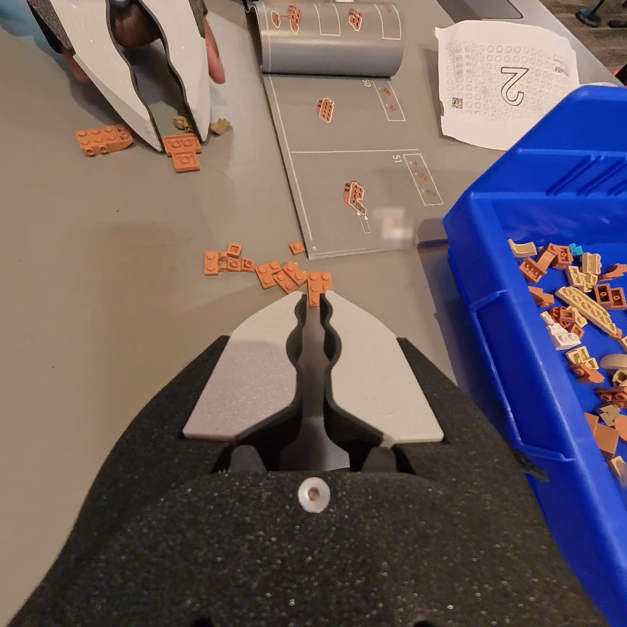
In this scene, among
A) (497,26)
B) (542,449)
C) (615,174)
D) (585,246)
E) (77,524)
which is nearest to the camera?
(77,524)

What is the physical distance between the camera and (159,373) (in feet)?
0.463

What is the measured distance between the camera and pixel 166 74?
21.8 cm

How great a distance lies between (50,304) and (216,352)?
0.415 ft

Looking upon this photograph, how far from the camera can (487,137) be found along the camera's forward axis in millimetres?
253

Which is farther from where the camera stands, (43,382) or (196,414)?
(43,382)

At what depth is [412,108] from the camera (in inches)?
9.86

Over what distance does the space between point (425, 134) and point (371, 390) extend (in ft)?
0.865

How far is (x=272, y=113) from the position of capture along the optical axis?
0.215 metres

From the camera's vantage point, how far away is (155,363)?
143 mm

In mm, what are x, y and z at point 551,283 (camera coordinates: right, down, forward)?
(180, -23, 200)

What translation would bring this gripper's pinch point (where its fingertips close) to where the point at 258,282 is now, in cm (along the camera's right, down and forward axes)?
(-3.5, -1.0, 2.4)

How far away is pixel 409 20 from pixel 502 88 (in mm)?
146

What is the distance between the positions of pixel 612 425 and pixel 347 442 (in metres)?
0.205

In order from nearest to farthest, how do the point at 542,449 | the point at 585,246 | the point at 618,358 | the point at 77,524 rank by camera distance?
1. the point at 77,524
2. the point at 542,449
3. the point at 618,358
4. the point at 585,246

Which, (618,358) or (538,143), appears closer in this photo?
(538,143)

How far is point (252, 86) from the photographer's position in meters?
0.230

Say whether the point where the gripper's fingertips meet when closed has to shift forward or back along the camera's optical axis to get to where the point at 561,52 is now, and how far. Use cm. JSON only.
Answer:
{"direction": "forward", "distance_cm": 13.2}

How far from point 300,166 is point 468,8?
0.382 metres

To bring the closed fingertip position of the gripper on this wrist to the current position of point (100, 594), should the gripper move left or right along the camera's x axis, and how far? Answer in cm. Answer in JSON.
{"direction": "left", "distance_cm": 3.1}

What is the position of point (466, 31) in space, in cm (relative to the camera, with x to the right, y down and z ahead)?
(15.6, -28.7, 26.8)

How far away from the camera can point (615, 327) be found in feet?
0.617

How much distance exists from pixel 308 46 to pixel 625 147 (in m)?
0.227

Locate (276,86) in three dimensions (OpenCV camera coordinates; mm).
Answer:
(-32, -197, 228)

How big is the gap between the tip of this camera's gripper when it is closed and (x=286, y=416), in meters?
0.084

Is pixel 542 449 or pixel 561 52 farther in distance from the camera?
pixel 561 52

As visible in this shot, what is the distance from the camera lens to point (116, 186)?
0.175 metres
